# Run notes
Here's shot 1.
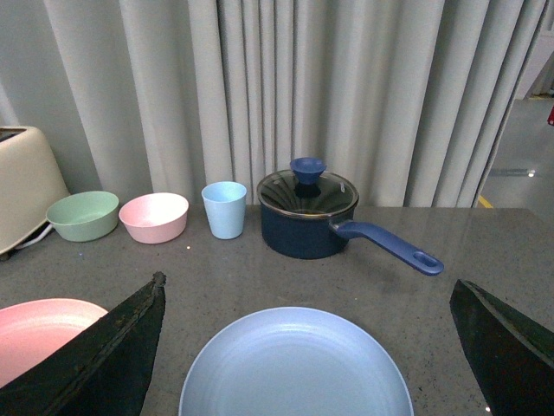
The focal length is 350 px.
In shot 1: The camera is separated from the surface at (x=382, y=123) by 661 millimeters.
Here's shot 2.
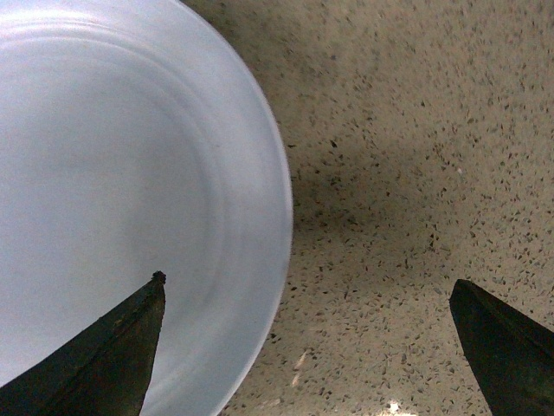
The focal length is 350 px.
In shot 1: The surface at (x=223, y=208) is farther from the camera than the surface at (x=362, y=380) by 205 millimeters.
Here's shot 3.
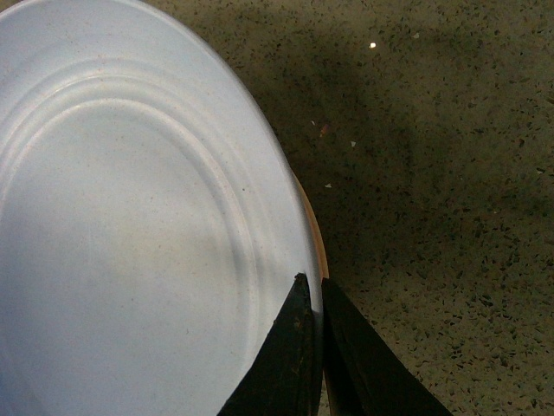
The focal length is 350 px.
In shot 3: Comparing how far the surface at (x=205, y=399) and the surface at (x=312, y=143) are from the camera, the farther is the surface at (x=312, y=143).
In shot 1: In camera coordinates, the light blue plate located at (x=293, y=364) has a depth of 381 millimeters.
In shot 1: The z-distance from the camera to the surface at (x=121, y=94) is 631 millimeters.
